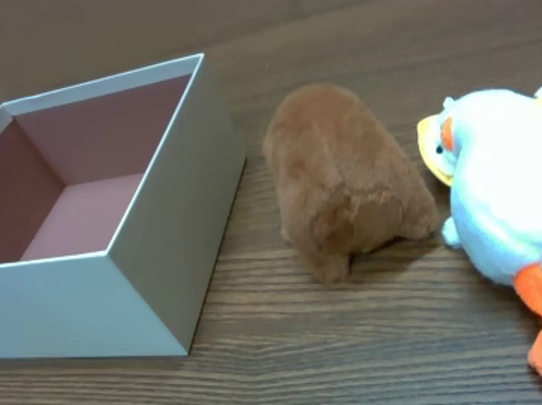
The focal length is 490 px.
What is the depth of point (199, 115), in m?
0.321
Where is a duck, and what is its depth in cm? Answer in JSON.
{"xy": [536, 186], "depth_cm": 21.0}
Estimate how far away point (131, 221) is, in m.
0.239
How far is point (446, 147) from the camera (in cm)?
28.3
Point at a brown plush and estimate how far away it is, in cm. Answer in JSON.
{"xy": [345, 178], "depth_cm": 24.3}
